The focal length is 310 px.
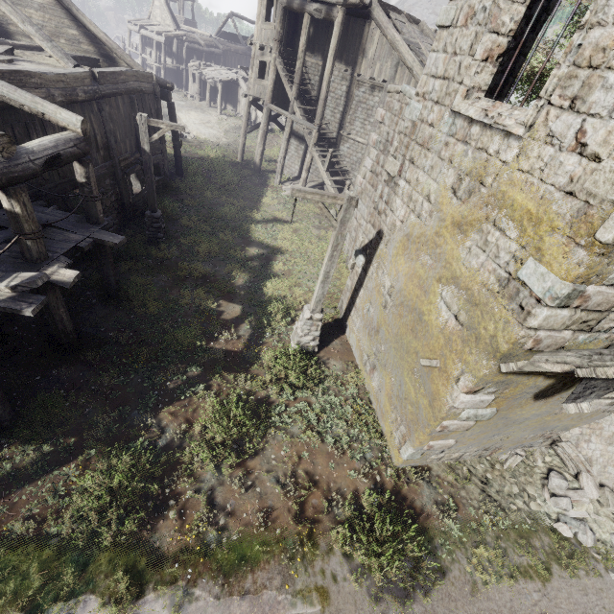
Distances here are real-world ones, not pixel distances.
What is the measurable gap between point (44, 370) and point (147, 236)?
709cm

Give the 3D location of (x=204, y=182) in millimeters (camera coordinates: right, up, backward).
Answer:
(-6500, 7904, -19531)

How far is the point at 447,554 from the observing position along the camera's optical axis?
20.2 feet

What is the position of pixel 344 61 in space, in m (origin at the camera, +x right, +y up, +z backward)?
(2.21, 14.31, -17.92)

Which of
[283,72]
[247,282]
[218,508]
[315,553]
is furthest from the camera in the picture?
[283,72]

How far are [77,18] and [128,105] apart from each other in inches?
179

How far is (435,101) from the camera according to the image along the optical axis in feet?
21.9

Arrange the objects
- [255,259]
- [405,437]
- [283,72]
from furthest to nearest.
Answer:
[283,72]
[255,259]
[405,437]

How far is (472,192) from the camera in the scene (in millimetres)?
5492

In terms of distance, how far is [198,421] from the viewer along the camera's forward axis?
7.55 m

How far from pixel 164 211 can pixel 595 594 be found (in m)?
18.8

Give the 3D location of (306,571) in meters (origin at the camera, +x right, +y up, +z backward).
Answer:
(-0.01, -4.83, -5.61)

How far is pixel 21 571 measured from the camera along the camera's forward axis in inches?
198

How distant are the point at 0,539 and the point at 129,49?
53569mm

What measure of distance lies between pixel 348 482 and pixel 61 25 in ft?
69.4

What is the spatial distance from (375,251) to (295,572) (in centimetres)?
759

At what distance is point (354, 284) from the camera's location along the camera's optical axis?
10.3 metres

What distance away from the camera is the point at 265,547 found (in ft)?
19.1

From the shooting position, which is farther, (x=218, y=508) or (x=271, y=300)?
(x=271, y=300)

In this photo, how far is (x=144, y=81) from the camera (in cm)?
1388

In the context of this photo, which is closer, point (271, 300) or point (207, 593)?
point (207, 593)

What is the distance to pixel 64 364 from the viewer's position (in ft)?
27.1
